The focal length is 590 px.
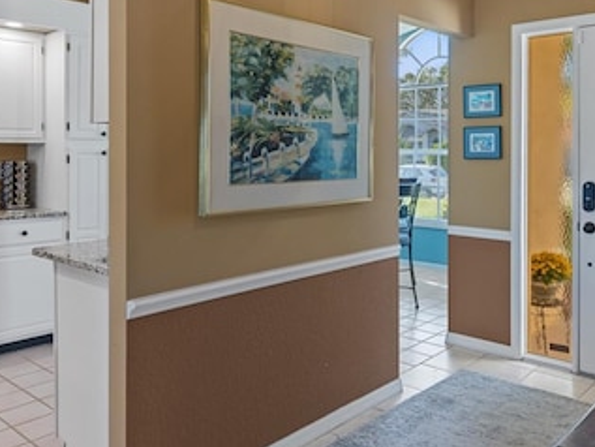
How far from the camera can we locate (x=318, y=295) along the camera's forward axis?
2944 millimetres

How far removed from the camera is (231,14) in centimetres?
235

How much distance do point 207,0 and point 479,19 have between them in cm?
226

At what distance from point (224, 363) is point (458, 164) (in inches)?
89.2

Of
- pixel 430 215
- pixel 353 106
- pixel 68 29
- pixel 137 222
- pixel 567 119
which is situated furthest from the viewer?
pixel 430 215

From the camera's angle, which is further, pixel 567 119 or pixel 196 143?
pixel 567 119

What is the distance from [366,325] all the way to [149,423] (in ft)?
4.30

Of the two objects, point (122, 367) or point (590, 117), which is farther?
point (590, 117)

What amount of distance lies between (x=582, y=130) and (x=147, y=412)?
2798 millimetres

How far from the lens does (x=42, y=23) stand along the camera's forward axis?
418cm

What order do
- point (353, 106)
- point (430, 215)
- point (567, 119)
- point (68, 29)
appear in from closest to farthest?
1. point (353, 106)
2. point (567, 119)
3. point (68, 29)
4. point (430, 215)

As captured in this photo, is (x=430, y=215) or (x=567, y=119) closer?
(x=567, y=119)

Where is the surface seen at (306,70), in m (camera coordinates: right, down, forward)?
(0.05, -0.71, 2.69)

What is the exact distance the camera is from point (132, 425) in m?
2.27

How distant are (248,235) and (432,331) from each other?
249 cm

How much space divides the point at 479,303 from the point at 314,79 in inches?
84.6

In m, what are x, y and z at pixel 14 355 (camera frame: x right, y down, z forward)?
(-1.89, 0.86, 4.29)

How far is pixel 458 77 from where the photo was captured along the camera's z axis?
3.96 m

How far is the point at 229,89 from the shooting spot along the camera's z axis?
7.83 feet

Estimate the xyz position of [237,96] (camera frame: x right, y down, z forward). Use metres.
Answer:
(-0.24, -0.53, 2.42)

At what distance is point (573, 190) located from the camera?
11.5ft

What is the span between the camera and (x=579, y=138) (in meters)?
3.43

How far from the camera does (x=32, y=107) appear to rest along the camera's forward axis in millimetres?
4401
